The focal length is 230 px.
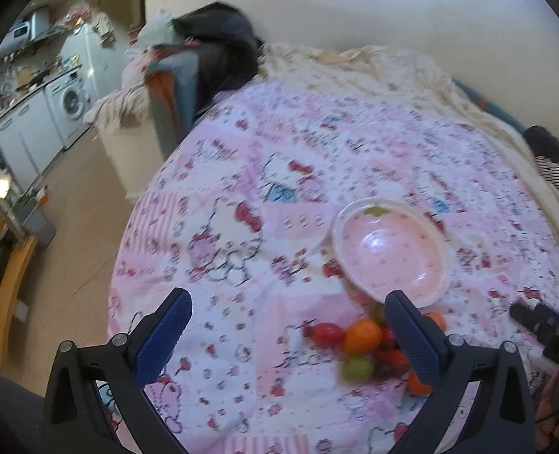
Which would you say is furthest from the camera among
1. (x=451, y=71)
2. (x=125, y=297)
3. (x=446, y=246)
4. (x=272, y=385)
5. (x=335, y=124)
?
(x=451, y=71)

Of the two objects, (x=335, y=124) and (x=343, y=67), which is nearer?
(x=335, y=124)

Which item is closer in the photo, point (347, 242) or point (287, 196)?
point (347, 242)

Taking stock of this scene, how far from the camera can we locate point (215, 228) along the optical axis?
30.1 cm

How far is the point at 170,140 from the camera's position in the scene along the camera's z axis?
0.453 meters

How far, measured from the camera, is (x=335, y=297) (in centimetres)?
25.4

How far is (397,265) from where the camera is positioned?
305mm

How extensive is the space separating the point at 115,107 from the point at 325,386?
0.857 meters

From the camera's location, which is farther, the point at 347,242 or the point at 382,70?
the point at 382,70

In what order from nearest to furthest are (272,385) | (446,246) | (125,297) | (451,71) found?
(272,385) → (125,297) → (446,246) → (451,71)

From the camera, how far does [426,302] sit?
238 millimetres

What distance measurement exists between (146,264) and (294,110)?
54.4 centimetres

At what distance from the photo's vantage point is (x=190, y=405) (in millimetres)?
147

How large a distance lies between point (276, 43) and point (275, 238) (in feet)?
4.892

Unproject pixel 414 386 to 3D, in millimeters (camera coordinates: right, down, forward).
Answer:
(138, 167, 162)

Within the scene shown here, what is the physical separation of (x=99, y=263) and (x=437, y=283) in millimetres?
1155

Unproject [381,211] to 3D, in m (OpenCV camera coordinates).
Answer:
(0.172, -0.027, 0.358)

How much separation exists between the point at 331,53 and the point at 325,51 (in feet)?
0.138

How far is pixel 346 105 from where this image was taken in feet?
2.261

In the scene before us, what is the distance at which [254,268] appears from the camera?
0.285m

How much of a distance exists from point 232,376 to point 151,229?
217 millimetres

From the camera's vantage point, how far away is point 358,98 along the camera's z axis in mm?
759

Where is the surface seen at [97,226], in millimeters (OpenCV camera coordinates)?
(-931, -3, 885)
